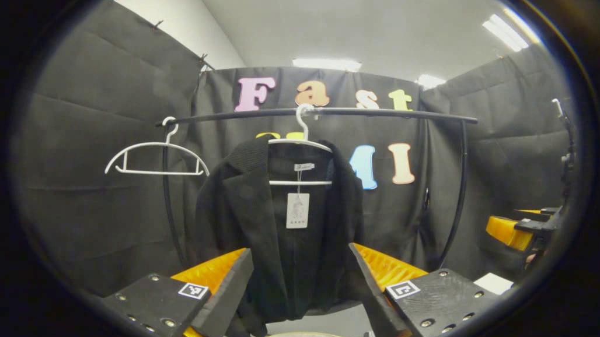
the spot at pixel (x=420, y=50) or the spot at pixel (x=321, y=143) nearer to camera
The spot at pixel (x=321, y=143)

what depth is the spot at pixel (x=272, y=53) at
7.9 ft

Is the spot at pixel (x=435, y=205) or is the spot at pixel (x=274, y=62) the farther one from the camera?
The spot at pixel (x=274, y=62)

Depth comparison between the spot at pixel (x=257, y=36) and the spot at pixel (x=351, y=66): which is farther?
The spot at pixel (x=351, y=66)

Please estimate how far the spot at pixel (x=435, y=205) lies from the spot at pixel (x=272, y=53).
10.0 ft

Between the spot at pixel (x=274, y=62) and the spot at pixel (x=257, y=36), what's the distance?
2.5 ft

